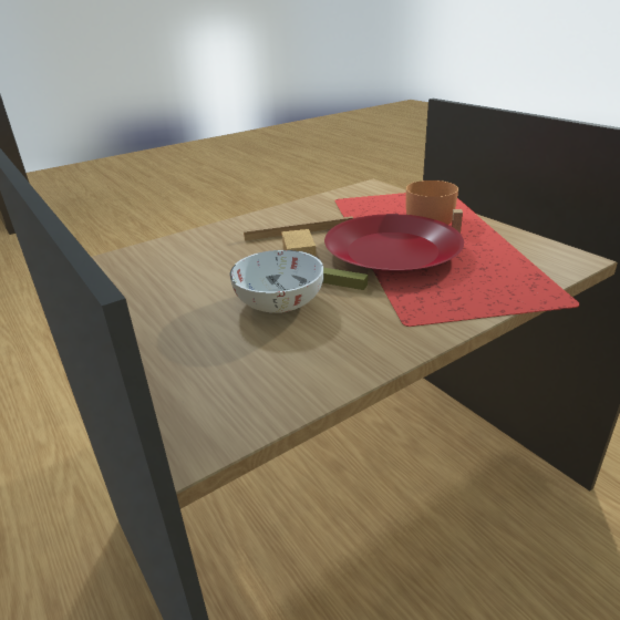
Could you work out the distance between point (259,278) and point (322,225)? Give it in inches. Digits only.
11.4
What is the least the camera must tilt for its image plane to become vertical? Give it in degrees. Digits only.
31
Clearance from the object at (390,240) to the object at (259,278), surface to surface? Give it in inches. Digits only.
2.8
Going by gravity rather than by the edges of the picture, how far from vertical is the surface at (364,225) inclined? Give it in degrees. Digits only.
60
